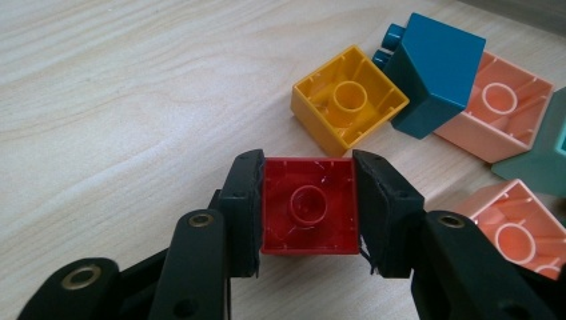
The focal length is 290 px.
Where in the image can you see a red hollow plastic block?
(307, 215)

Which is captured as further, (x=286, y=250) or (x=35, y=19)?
(x=35, y=19)

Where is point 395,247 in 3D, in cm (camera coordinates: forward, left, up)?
(7.3, -2.8, -2.2)

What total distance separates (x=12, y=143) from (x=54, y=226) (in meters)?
0.043

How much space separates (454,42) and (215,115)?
0.099 meters

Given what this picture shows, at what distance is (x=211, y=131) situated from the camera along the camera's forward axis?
12.7 centimetres

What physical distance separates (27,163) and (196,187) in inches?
2.89

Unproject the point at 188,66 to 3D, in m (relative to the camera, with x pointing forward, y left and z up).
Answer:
(0.136, 0.044, 0.045)

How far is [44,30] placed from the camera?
141mm

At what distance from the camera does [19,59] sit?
0.446 feet

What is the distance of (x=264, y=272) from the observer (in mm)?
112

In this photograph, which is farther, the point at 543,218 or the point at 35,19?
the point at 35,19

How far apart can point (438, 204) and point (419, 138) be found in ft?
0.097

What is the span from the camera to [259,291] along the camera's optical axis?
11.0 cm

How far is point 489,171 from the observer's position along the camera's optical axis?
12.4 cm

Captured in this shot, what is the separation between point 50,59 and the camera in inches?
5.36

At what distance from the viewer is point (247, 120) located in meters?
0.129

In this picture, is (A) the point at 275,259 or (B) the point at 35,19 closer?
(A) the point at 275,259
